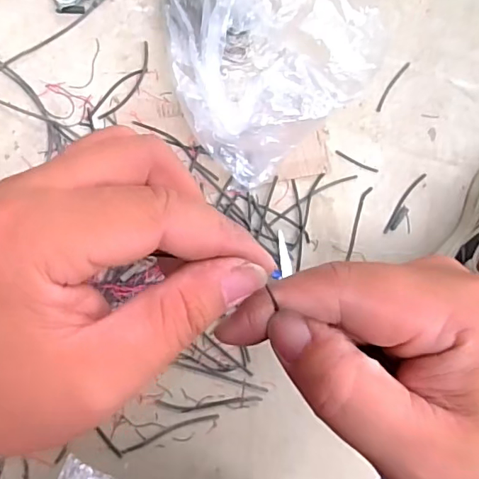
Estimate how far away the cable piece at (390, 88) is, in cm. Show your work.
Edges: (407, 61), (375, 110)
True span ≈ 8.9 cm
Apparent span = √((407 - 375)² + (110 - 61)²) = 59 px
Focal length ≈ 480 px
Distance = focal length × true span / apparent span = 480 × 8.9 / 59 = 72.4 cm
